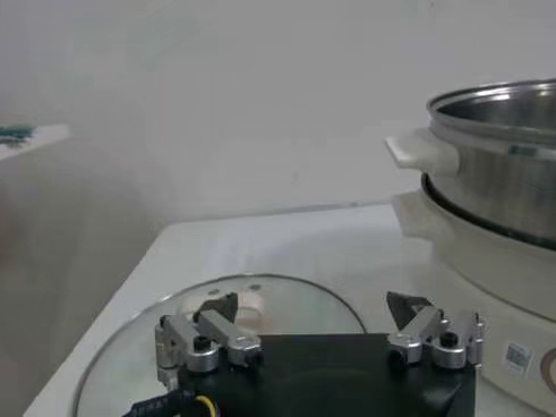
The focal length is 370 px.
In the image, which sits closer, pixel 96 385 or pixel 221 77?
pixel 96 385

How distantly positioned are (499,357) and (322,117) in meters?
0.463

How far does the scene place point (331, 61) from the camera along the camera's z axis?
0.603m

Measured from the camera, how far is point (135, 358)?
390 mm

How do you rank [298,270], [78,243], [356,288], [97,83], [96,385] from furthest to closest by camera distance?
[78,243]
[97,83]
[298,270]
[356,288]
[96,385]

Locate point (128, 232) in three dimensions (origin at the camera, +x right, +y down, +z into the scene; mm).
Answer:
(-292, 48, 740)

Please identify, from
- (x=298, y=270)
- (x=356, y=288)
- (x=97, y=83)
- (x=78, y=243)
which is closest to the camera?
(x=356, y=288)

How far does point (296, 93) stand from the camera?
0.625 m

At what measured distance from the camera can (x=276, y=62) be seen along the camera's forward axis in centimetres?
60.8

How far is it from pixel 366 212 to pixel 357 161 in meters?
0.093

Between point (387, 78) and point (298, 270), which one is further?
point (387, 78)

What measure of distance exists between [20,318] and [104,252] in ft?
0.906

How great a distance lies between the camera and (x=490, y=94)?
39.3 cm

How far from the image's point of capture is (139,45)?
1.997 ft

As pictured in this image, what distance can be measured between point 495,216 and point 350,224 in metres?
0.378

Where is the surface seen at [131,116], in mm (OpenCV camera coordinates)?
(-251, -159, 652)

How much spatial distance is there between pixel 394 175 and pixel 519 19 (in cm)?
30.6

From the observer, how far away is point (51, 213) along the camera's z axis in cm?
73.1

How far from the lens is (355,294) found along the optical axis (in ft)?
1.466

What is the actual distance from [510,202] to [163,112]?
0.563 meters

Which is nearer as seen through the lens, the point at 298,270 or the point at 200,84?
the point at 298,270

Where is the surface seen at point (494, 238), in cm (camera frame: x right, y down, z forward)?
(14.9, 2.1, 24.8)

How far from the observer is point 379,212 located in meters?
0.655
